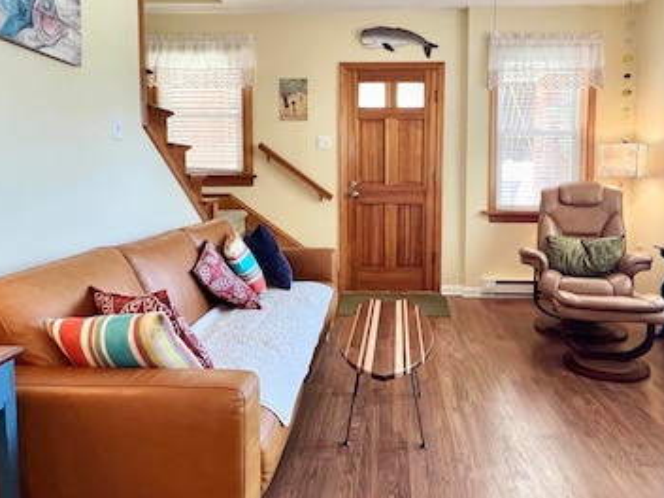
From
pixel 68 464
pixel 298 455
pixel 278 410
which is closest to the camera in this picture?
pixel 68 464

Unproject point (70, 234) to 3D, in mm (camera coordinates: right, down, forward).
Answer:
(-1101, -73, 2240)

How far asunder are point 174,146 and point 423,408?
7.23 ft

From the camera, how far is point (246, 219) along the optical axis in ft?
15.1

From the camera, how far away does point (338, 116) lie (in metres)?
4.44

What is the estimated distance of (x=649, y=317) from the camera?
8.46 feet

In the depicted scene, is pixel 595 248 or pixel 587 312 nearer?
pixel 587 312

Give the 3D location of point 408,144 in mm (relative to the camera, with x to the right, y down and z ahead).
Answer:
(722, -979, 4453)

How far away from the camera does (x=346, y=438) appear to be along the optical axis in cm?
221

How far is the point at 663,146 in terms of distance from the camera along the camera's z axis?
361cm

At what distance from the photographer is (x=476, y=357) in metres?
3.07

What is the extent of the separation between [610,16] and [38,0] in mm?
4196

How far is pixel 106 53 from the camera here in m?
2.46

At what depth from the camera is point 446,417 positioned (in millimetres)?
2361

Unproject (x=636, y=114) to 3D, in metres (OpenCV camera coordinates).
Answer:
(2.67, -1.18, 4.00)

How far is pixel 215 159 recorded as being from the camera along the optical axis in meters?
4.69

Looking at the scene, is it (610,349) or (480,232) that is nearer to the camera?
(610,349)

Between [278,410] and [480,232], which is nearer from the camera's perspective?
[278,410]

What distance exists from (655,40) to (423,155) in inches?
83.1

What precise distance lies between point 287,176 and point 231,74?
41.1 inches

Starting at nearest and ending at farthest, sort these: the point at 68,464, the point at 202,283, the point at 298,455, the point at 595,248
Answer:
the point at 68,464, the point at 298,455, the point at 202,283, the point at 595,248

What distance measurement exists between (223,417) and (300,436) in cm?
104

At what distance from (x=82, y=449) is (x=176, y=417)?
0.27 metres
